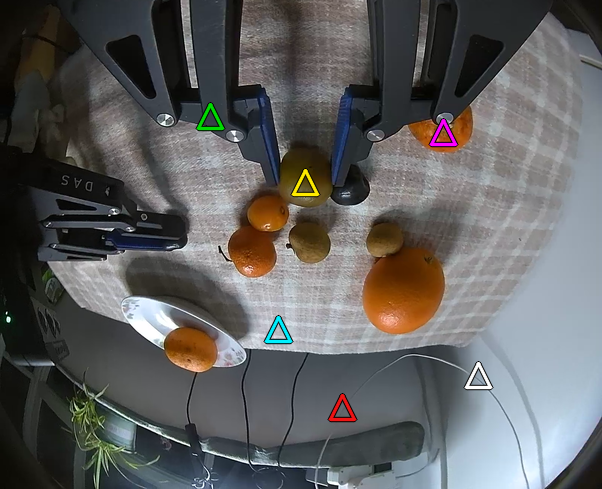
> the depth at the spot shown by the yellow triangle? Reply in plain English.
The depth of the spot shown by the yellow triangle is 11.3 cm.
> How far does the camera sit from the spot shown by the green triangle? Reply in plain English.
In camera coordinates, the spot shown by the green triangle has a depth of 6.6 cm.
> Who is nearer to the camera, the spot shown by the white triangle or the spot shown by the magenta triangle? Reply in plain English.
When the spot shown by the white triangle and the spot shown by the magenta triangle are compared by distance to the camera, the closer is the spot shown by the magenta triangle.
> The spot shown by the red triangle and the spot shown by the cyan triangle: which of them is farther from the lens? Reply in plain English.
In this photo, of the spot shown by the red triangle and the spot shown by the cyan triangle, the more distant one is the spot shown by the red triangle.
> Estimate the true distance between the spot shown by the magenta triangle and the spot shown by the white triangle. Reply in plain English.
The distance from the spot shown by the magenta triangle to the spot shown by the white triangle is 39.0 cm.
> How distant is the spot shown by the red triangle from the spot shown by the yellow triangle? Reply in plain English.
The 3D distance between the spot shown by the yellow triangle and the spot shown by the red triangle comes to 42.9 cm.
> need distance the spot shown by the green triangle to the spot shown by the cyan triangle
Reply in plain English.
The real-world distance between the spot shown by the green triangle and the spot shown by the cyan triangle is approximately 25.3 cm.
